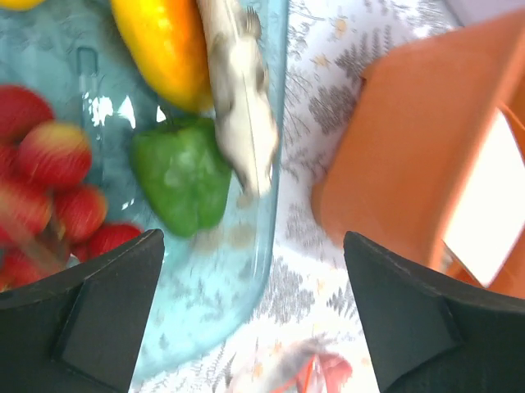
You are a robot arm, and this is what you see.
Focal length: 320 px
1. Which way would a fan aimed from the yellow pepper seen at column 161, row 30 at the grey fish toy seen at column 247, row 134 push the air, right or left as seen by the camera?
Right
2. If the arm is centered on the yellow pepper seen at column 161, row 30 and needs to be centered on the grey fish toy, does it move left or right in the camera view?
Right
